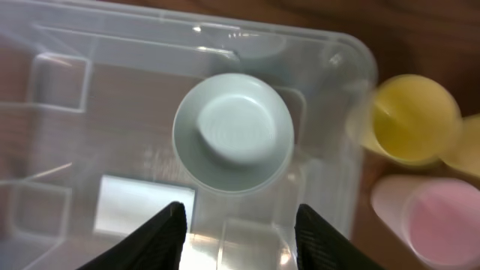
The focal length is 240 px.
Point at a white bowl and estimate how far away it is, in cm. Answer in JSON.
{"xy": [234, 124], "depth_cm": 28.7}
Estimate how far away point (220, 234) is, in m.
0.304
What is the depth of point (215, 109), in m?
0.285
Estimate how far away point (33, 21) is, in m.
0.199
